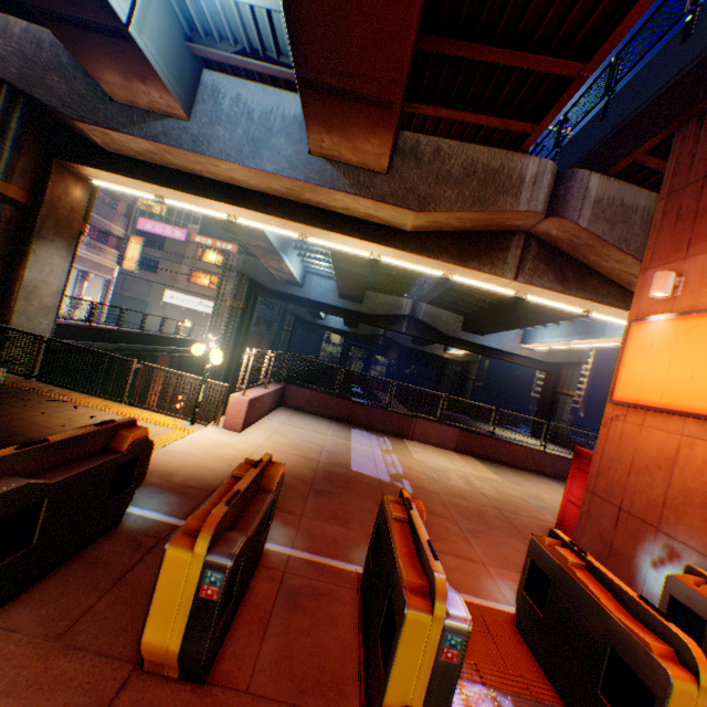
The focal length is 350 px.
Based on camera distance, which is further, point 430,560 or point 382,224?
point 382,224

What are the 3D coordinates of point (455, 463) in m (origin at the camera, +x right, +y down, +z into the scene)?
(3.62, 3.89, 12.51)

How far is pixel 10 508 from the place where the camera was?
2.64 metres

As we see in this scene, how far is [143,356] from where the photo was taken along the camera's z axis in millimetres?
21578

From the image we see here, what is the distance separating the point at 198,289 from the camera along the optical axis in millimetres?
43375

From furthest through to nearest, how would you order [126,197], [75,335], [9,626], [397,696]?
[126,197] → [75,335] → [9,626] → [397,696]

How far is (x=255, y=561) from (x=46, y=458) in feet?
7.31

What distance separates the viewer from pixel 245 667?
285 cm

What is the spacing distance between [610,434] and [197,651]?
7.44 meters

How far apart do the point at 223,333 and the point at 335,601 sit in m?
30.2

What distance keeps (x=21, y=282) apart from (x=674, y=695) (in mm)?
15455

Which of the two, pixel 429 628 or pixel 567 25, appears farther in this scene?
pixel 567 25

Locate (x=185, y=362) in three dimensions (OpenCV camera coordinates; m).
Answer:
(-12.73, 0.71, 26.72)

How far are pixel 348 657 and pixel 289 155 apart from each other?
1023 cm

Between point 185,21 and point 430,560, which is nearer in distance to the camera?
point 430,560

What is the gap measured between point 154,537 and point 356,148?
8.85 meters

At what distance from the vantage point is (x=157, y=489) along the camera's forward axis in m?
5.26

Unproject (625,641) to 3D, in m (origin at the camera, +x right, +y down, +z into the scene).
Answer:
(2.21, 2.34, 2.87)

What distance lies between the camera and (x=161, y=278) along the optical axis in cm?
4338

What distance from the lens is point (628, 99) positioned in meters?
9.19

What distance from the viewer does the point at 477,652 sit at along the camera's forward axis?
368 centimetres

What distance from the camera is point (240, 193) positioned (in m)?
10.8

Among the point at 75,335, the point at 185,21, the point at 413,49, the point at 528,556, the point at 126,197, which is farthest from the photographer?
the point at 126,197
